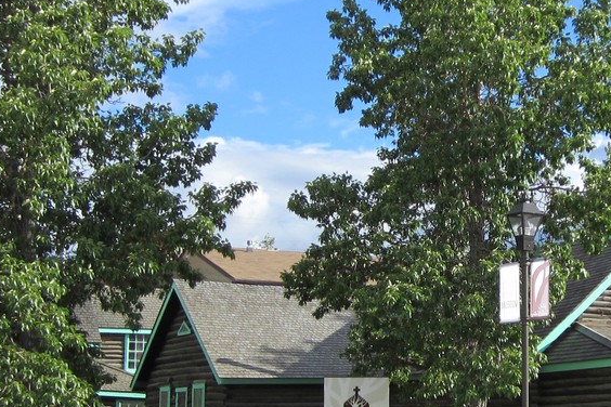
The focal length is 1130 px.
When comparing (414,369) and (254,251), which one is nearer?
(414,369)

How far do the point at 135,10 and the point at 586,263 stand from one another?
1297 centimetres

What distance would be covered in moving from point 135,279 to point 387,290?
4.86 meters

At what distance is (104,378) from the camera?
22.4m

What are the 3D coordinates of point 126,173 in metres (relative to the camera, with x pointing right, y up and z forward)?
(-3.22, 0.53, 20.91)

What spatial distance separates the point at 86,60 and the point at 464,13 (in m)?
6.88

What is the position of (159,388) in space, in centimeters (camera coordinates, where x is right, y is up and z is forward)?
(-448, -572, 3553)

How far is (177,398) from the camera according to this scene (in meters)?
34.0

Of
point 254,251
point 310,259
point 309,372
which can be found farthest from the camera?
point 254,251

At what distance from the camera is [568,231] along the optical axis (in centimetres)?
2186

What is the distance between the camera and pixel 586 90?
814 inches

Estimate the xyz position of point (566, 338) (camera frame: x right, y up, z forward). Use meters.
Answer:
(5.94, -3.08, 25.39)

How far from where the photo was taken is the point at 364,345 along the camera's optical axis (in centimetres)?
2271

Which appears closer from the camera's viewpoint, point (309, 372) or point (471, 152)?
point (471, 152)

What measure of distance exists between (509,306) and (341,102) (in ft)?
20.6

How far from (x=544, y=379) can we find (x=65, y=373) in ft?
38.5

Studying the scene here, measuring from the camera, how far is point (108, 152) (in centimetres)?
2196

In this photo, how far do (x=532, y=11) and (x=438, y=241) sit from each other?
15.7ft

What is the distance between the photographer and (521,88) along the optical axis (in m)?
21.8

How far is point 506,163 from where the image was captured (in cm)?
2170

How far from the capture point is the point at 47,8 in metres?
20.9

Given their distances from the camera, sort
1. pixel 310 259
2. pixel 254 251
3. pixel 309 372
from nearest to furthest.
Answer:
pixel 310 259 → pixel 309 372 → pixel 254 251

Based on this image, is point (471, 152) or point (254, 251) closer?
point (471, 152)
